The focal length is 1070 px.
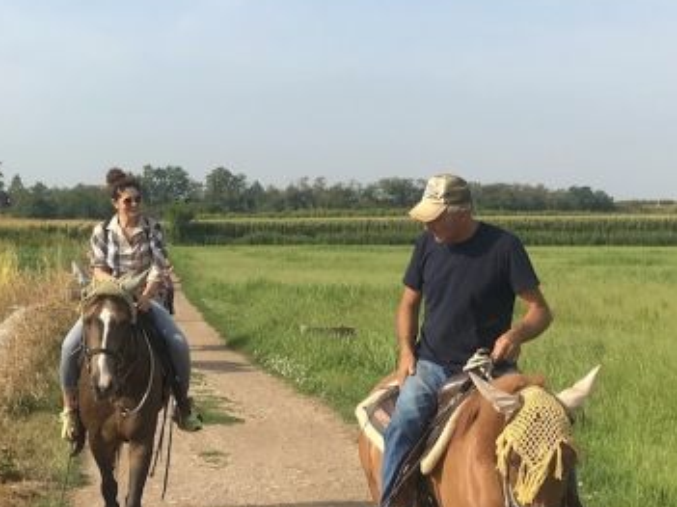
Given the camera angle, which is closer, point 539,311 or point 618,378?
point 539,311

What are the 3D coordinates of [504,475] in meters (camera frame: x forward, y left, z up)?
(4.30, -0.63, -0.85)

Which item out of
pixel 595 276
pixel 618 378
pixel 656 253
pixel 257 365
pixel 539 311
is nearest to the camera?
pixel 539 311

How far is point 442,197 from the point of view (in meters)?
5.08

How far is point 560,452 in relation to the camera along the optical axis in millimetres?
4146

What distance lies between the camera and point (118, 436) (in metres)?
6.86

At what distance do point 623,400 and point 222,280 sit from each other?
22.5 metres

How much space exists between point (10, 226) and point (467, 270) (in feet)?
207

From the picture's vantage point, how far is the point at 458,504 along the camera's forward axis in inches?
182

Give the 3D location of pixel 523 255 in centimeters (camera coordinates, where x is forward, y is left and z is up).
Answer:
(520, -86, 0)

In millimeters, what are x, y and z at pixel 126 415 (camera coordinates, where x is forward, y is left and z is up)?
(6779, 1351, -1026)

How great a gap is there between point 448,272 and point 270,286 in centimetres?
2398

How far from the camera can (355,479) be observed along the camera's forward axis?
9.61 metres

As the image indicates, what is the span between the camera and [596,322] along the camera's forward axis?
66.6 ft

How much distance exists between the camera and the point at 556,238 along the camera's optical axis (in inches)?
2603

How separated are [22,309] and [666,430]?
10976mm

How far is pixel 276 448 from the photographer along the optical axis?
421 inches

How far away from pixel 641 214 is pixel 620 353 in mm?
69807

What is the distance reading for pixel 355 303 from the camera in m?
23.6

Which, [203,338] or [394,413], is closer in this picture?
[394,413]

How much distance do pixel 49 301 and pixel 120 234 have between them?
1142cm

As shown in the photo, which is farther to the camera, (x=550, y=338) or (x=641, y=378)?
(x=550, y=338)

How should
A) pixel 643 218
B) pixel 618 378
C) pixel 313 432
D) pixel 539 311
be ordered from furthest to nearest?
1. pixel 643 218
2. pixel 618 378
3. pixel 313 432
4. pixel 539 311
